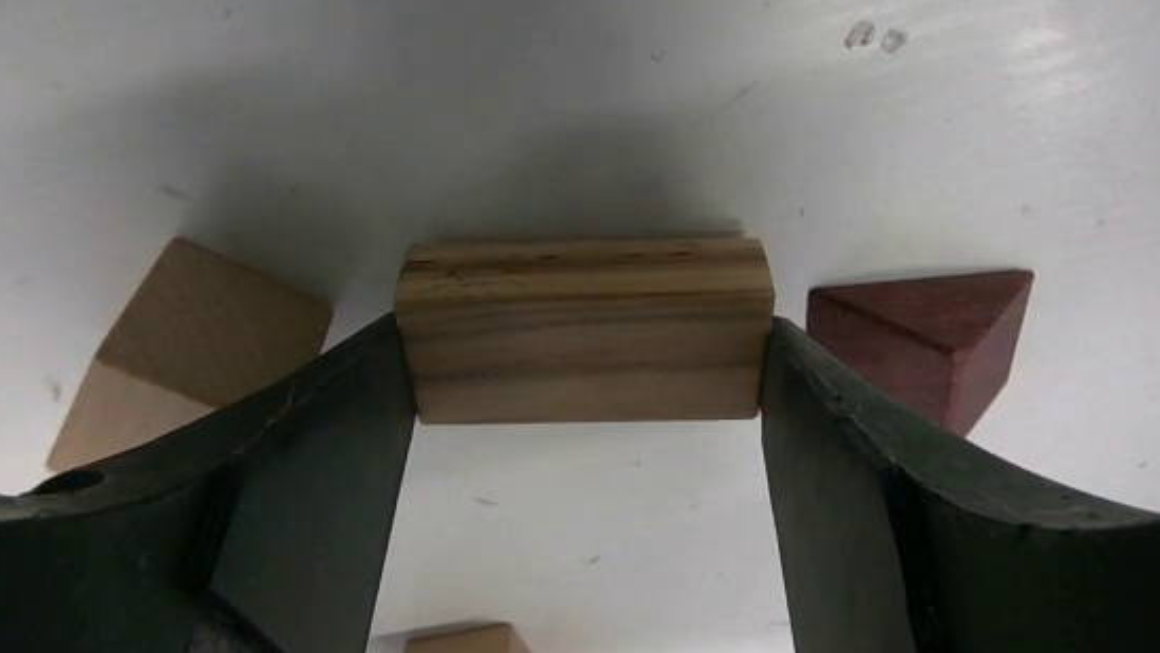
A string stretched from the dark brown block at 929,336 to the tan cube at 187,348 would measure 12 centimeters.
The breadth of the light tan wooden brick at 584,329 is about 3 centimeters.
The estimated length of the light tan wooden brick at 584,329 is 6 centimeters.
